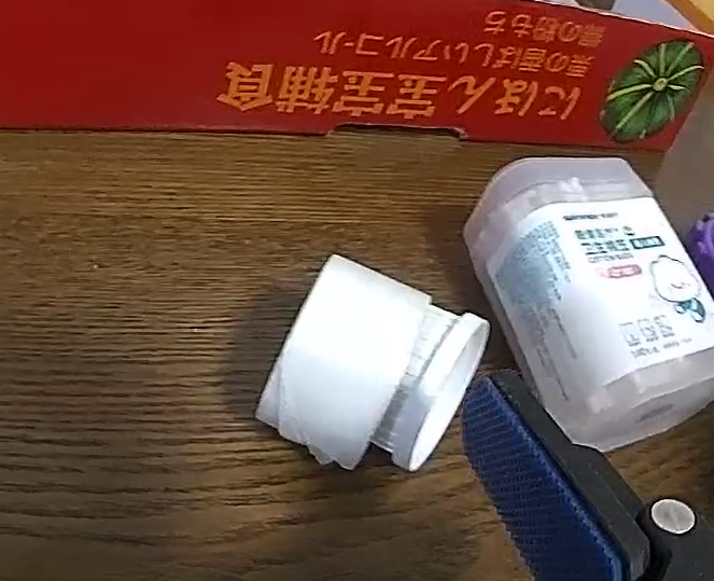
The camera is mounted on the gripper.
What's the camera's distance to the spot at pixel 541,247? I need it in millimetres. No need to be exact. 181 millimetres.
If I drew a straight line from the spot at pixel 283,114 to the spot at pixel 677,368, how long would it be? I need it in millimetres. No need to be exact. 161 millimetres.
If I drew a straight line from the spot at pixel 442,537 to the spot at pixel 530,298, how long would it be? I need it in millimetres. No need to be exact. 68 millimetres.
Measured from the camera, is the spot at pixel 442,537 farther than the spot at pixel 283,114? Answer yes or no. No.
